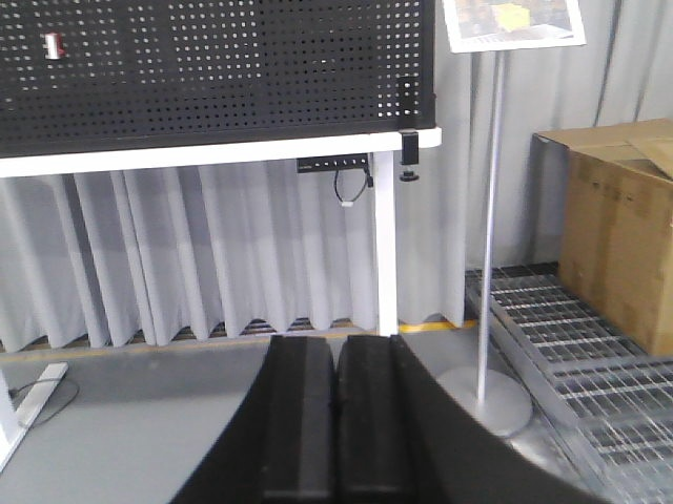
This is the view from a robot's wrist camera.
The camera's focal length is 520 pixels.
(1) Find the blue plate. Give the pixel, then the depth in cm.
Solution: Blue plate not found.
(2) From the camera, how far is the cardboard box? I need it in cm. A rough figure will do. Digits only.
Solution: 138
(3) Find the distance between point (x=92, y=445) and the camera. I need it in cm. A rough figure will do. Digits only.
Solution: 141
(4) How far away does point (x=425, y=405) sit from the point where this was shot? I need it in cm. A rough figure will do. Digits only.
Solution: 9
